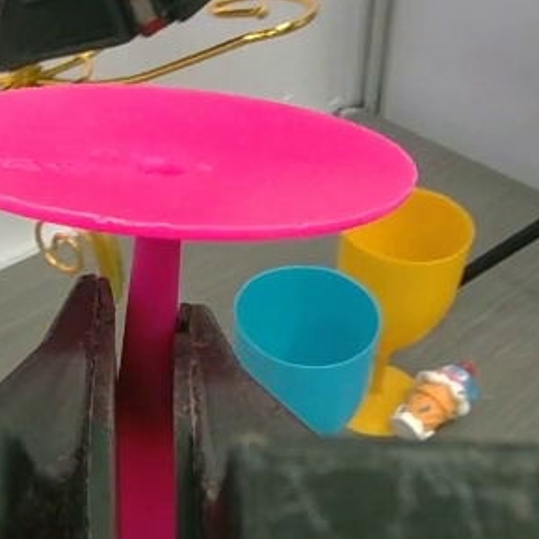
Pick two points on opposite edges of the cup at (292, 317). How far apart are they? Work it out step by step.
Real size ~ 9.0 cm
Endpoints: (251, 280), (367, 385)
Size in pixels = sqrt((367 - 251)**2 + (385 - 280)**2) = 156 px
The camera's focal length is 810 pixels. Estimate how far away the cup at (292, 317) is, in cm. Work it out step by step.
Distance = focal length * real size / size in pixels = 810 * 9.0 / 156 = 46.7 cm
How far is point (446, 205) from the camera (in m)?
0.53
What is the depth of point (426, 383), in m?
0.58
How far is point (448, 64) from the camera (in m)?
0.92
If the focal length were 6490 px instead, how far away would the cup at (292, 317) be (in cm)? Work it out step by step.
Distance = focal length * real size / size in pixels = 6490 * 9.0 / 156 = 374.4 cm
